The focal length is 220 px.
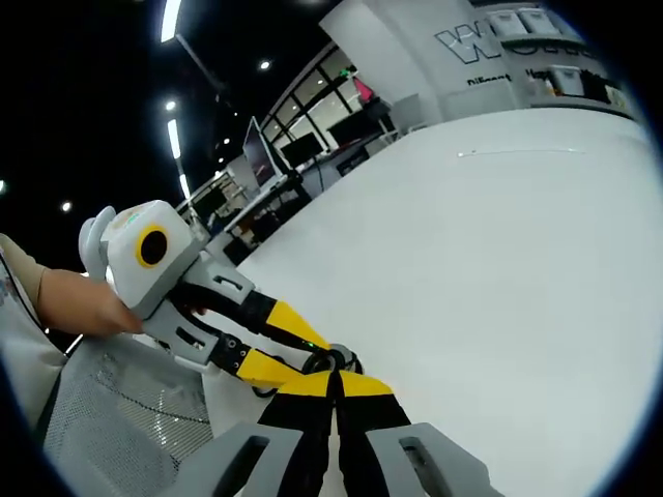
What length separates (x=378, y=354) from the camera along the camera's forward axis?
0.145m

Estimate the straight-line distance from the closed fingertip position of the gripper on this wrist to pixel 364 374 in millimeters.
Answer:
26

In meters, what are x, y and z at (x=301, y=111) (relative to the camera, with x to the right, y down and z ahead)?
(-0.596, -2.774, 3.299)

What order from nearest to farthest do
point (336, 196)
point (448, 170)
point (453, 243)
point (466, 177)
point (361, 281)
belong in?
point (453, 243) < point (361, 281) < point (466, 177) < point (448, 170) < point (336, 196)

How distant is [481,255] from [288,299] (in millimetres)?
224

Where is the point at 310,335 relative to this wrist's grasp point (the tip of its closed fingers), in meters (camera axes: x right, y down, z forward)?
(-0.021, -0.011, 0.018)

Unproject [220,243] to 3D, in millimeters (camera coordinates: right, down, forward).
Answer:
(-1759, -286, 3046)

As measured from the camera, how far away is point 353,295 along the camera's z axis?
21.2 cm

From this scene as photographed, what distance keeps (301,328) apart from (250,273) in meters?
0.346

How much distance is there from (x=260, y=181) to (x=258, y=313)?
32.04 inches

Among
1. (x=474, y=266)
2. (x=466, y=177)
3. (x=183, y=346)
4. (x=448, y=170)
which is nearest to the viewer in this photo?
(x=183, y=346)

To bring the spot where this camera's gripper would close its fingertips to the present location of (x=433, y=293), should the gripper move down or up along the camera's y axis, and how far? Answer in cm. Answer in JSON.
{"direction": "up", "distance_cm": 3.7}

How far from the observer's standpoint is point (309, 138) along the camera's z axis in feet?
7.606

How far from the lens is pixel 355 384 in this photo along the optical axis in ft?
0.286

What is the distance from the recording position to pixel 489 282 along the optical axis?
0.441 feet

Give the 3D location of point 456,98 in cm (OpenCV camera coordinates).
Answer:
(59.6, -80.1, 72.3)

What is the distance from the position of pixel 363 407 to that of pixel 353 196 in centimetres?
46.1

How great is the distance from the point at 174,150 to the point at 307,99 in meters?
2.351

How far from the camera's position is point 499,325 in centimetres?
10.6

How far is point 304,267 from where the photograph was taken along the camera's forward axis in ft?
1.061

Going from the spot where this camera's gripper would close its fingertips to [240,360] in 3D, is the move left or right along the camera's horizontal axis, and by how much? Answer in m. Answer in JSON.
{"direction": "left", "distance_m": 0.062}

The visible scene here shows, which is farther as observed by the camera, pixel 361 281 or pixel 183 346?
pixel 361 281

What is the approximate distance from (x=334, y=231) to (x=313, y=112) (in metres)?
3.876

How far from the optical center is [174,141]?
202.4cm

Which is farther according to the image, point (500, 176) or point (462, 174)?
point (462, 174)

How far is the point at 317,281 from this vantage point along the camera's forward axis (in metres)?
0.271
